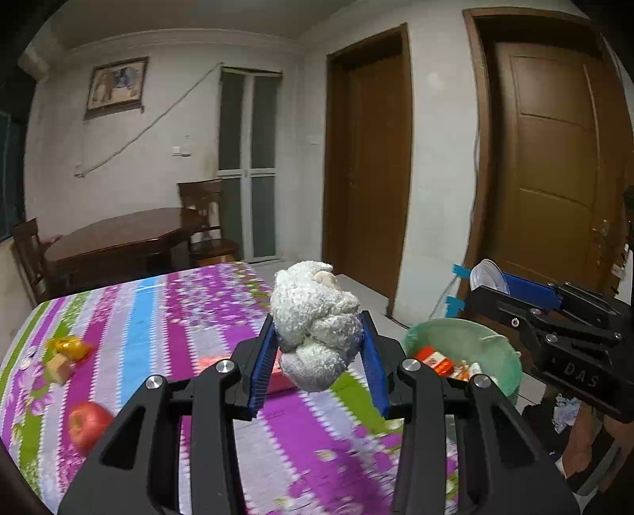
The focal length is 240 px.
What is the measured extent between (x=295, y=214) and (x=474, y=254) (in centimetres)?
191.4

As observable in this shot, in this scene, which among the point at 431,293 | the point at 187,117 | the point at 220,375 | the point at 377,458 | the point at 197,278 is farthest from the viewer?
the point at 187,117

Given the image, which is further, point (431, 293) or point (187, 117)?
point (187, 117)

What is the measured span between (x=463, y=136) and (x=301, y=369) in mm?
1408

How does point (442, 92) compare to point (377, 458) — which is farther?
point (442, 92)

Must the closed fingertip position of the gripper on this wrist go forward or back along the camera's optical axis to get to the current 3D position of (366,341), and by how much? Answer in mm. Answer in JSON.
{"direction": "back", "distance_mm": 33}

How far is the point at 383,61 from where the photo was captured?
1.443m

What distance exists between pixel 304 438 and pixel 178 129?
7.745 ft

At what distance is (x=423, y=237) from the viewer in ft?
4.552

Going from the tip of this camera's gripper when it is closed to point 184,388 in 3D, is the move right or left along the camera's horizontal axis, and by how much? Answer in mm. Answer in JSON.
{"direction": "left", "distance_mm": 46}

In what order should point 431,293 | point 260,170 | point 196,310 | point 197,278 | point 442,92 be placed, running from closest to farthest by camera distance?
point 196,310 < point 197,278 < point 442,92 < point 431,293 < point 260,170

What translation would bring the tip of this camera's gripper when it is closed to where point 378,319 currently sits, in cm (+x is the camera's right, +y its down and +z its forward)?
(44.4, 39.0, 160.1)

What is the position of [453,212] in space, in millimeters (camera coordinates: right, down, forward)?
(750, -278, 1186)

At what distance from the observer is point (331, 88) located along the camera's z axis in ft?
5.743

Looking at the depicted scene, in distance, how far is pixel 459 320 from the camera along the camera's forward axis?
45.6 centimetres

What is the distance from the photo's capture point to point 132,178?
5.126 feet

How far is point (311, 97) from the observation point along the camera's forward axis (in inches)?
78.35

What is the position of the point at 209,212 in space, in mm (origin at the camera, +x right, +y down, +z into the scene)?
(-1012, -458, 2059)

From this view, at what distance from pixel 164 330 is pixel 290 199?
7.736 feet

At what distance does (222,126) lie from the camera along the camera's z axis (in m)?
1.950

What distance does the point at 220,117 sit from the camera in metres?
1.900

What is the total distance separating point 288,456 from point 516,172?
1.555 meters

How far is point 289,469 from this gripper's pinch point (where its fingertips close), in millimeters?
171

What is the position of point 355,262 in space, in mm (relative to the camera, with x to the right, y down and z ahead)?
(351, 3, 2294)

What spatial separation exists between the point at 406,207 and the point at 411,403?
1537mm

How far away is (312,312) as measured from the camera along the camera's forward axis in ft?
0.307

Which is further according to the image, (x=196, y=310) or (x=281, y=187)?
(x=281, y=187)
